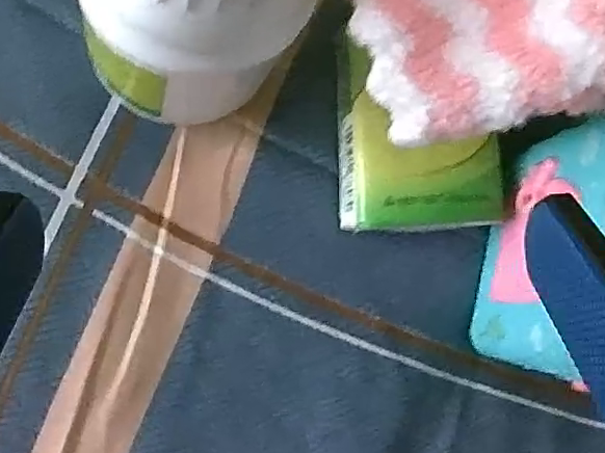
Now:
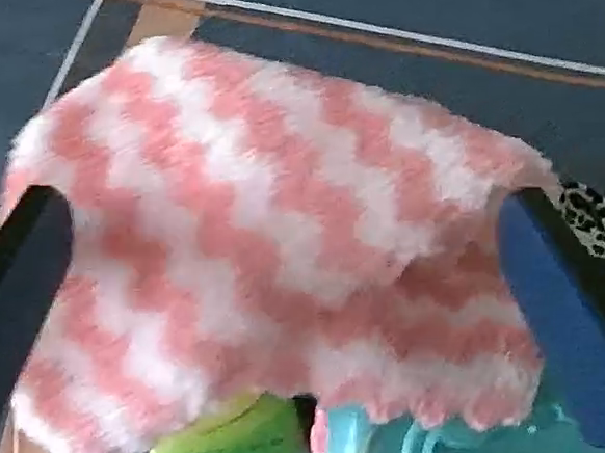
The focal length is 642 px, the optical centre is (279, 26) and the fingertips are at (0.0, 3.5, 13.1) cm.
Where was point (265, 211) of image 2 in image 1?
out of view
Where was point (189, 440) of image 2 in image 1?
[410, 176]
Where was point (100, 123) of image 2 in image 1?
out of view
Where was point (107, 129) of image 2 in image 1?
out of view
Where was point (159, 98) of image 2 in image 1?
out of view
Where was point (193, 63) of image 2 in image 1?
out of view
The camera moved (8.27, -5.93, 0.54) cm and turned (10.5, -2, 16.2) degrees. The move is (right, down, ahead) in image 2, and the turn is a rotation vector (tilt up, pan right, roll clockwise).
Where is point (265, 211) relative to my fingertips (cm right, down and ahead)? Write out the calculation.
Same point in image 1: out of view, so can't triangulate
Estimated depth ~ 11.5 cm
Right of the camera = (x - centre x) * depth / focal length = (265 - 279) * 11.5 / 642 = -0.3 cm
Down from the camera = (y - centre y) * depth / focal length = (211 - 26) * 11.5 / 642 = 3.3 cm
From the fingertips = (right, down, depth) - fingertips = (-0.3, 3.3, 11.5) - (0.0, 3.5, 13.1) = (-0.3, -0.2, -1.6) cm
Would the fingertips close on that exact spot? yes
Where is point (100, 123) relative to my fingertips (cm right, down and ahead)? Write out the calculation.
Same point in image 1: out of view, so can't triangulate
Estimated depth ~ 13.7 cm
Right of the camera ~ -4.0 cm
Down from the camera ~ 2.1 cm
From the fingertips = (right, down, depth) - fingertips = (-4.0, 2.1, 13.7) - (0.0, 3.5, 13.1) = (-4.0, -1.4, 0.6) cm
Would the fingertips close on that exact spot? maybe
